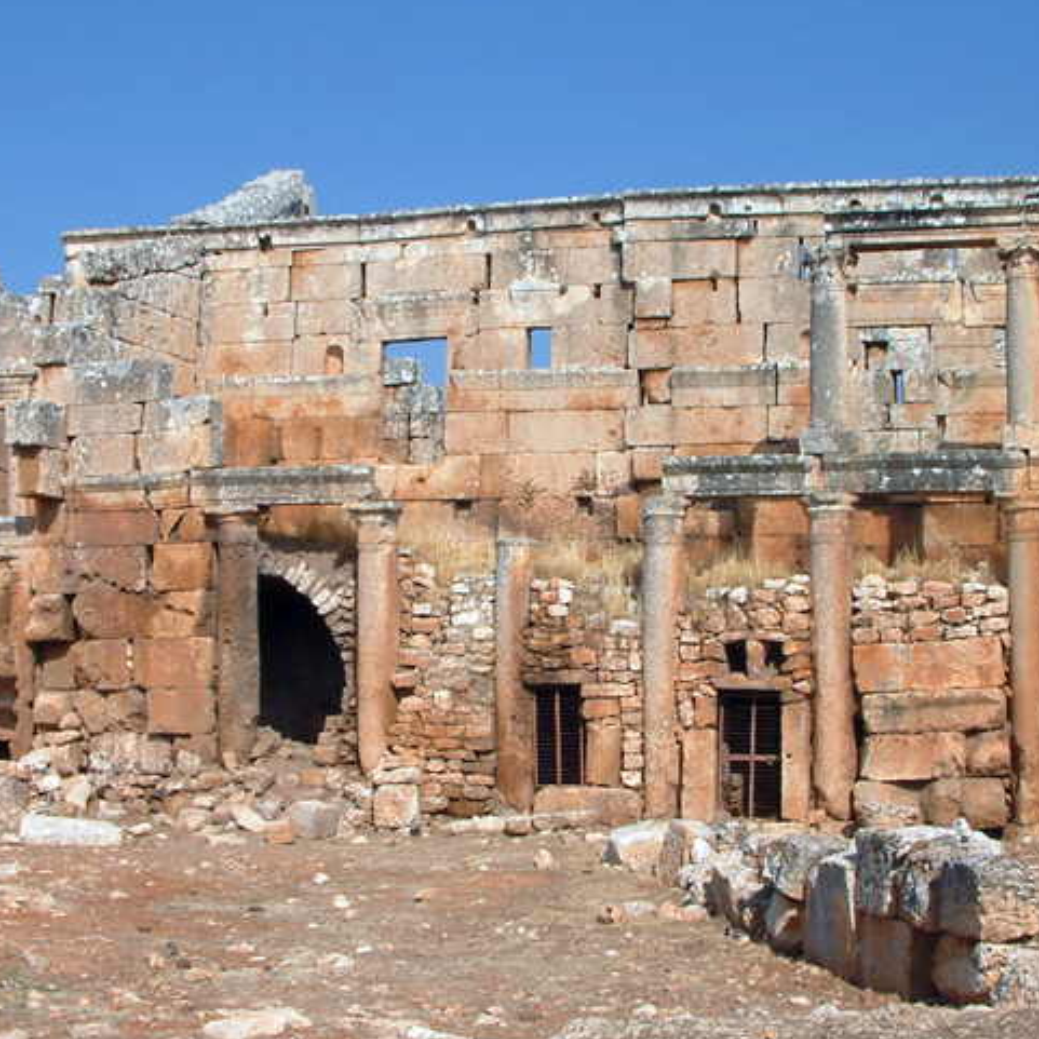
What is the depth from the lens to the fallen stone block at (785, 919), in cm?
995.3
